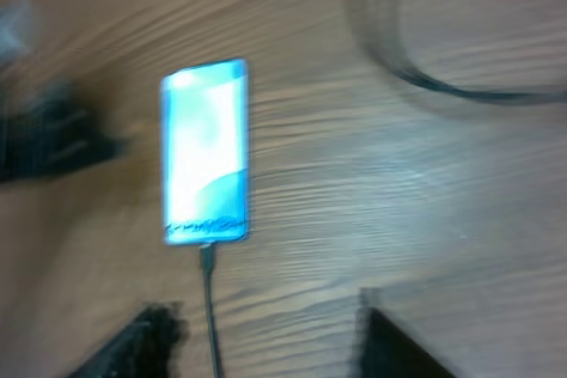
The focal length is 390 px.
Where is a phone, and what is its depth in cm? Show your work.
Position in the image: (205, 90)
Edges: (204, 65), (204, 243)
Apparent span = 243 - 65 = 178 px
True span ≈ 16.0 cm
Distance = focal length × true span / apparent span = 390 × 16.0 / 178 = 35.1 cm
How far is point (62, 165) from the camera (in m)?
0.26
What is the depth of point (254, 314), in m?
0.31
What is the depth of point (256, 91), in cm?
33.9
